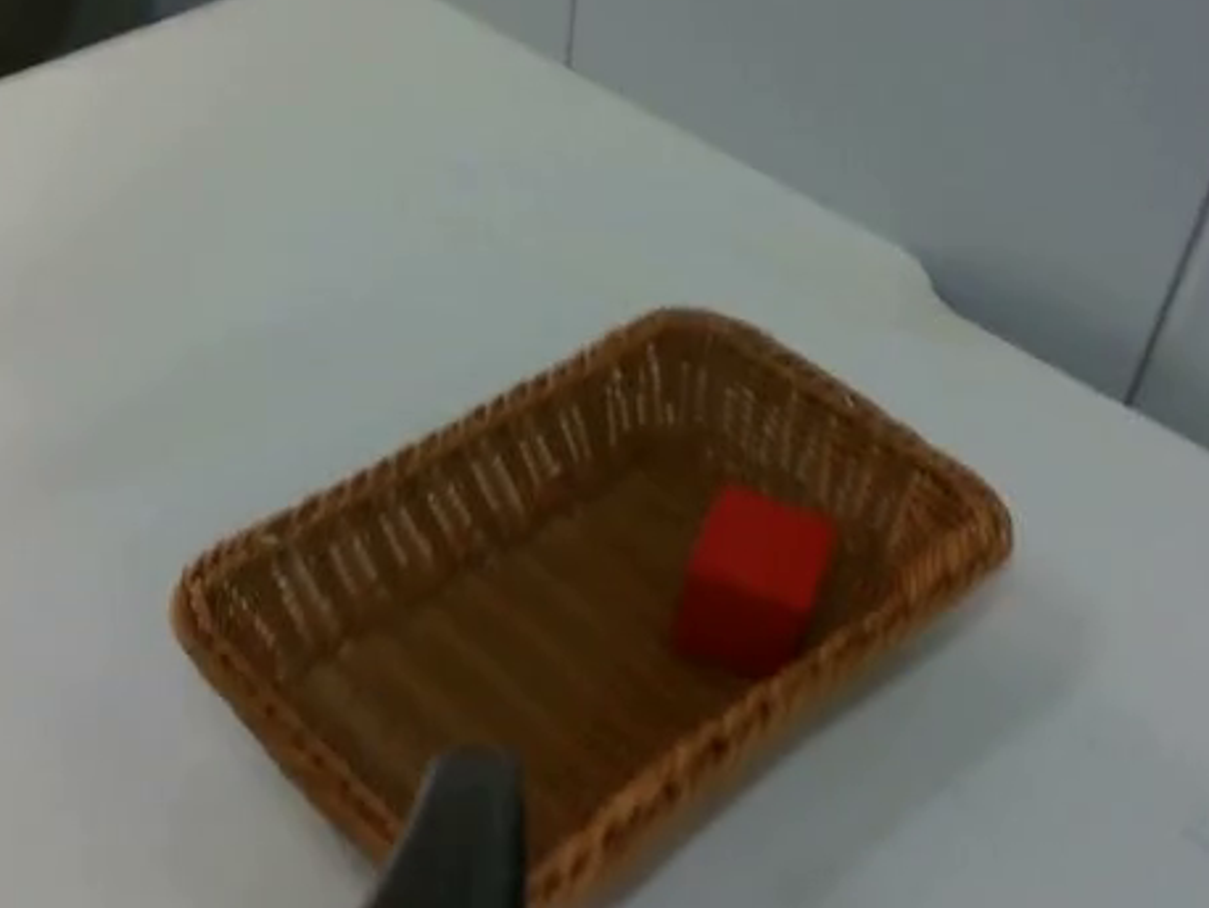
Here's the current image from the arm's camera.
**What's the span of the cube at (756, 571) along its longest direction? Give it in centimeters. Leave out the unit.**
6.8

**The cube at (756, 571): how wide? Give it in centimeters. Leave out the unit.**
4.8

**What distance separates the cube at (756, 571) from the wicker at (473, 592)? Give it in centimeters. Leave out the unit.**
12.4

